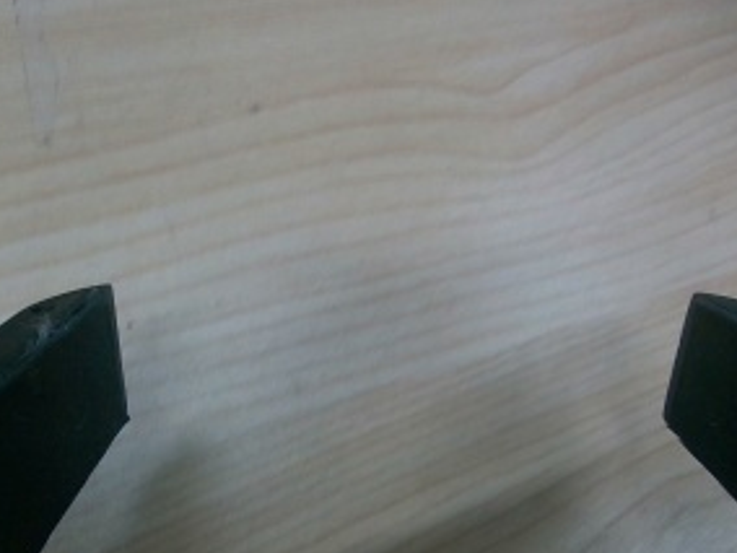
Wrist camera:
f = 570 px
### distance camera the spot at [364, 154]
Approx. 14.9 centimeters.

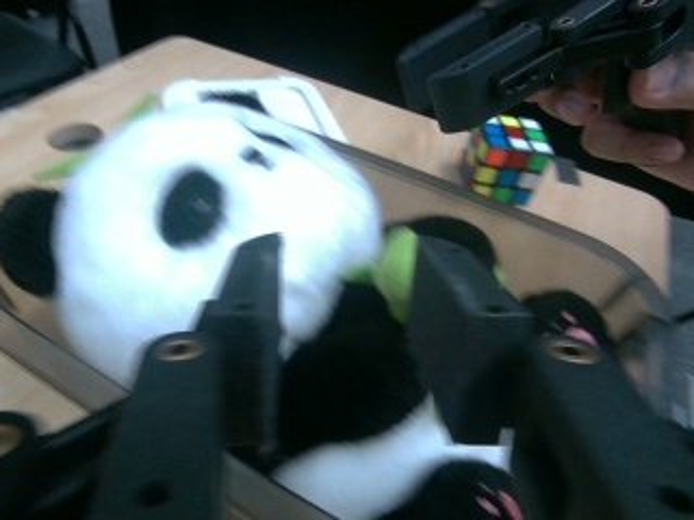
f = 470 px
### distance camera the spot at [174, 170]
Approx. 15.4 centimeters.

